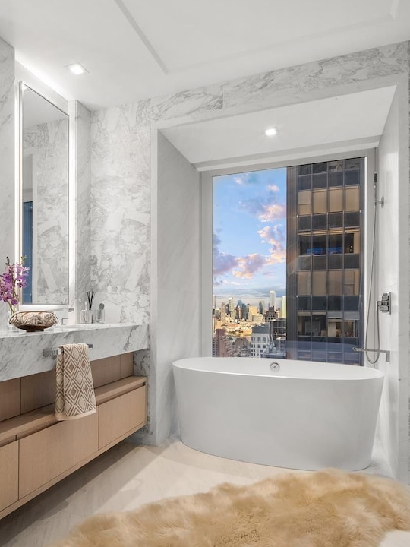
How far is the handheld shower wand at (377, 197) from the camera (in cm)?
284.8
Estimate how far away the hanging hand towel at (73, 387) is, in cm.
185.1
